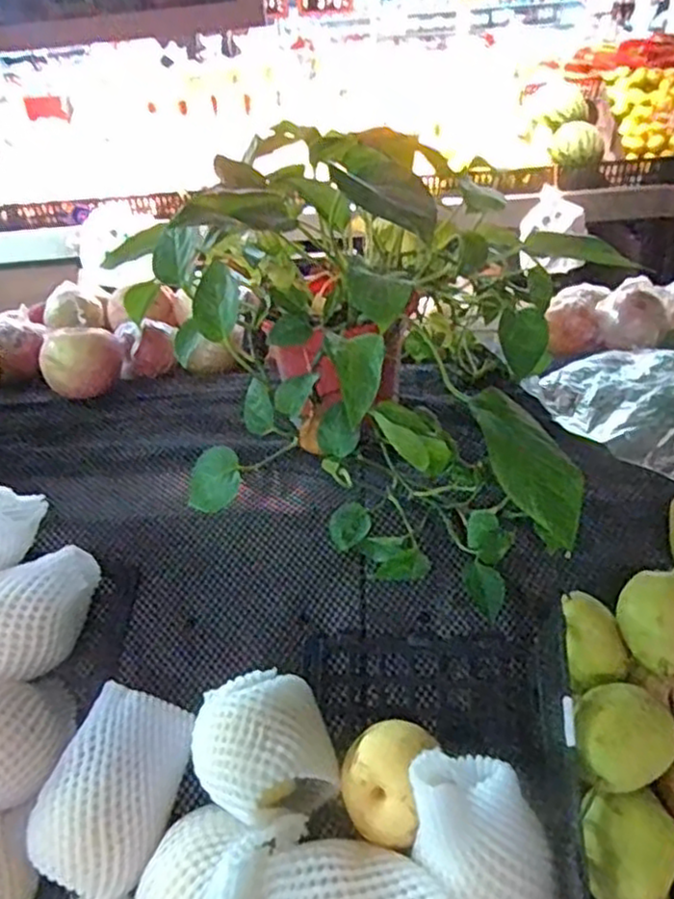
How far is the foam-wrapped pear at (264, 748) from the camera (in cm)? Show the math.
Opposite edges: (262, 670), (262, 823)
Physical size ≈ 11.0 cm
Apparent size = 823 − 670 = 153 px
Focal length ≈ 720 px
Distance = focal length × physical size / apparent size = 720 × 11.0 / 153 = 51.8 cm
